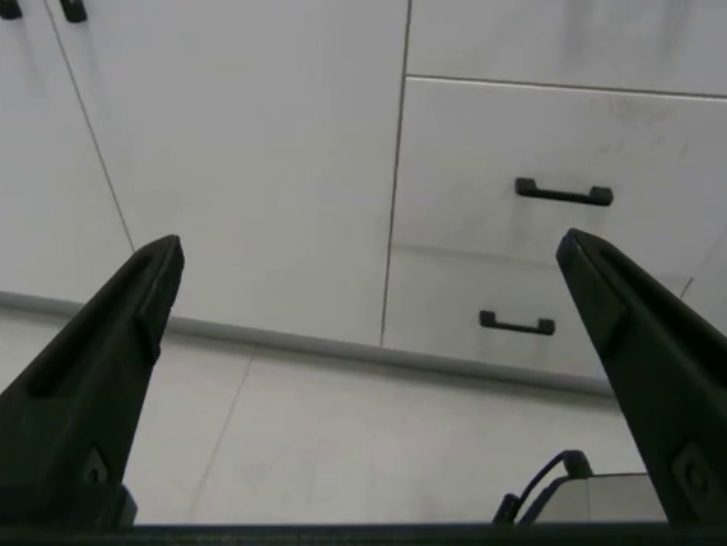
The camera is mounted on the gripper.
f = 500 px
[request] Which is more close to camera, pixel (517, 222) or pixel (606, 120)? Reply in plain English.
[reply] Pixel (606, 120) is closest.
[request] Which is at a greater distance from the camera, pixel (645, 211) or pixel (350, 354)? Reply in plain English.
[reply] Pixel (350, 354) is further away.
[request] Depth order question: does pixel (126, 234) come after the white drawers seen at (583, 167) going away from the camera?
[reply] yes
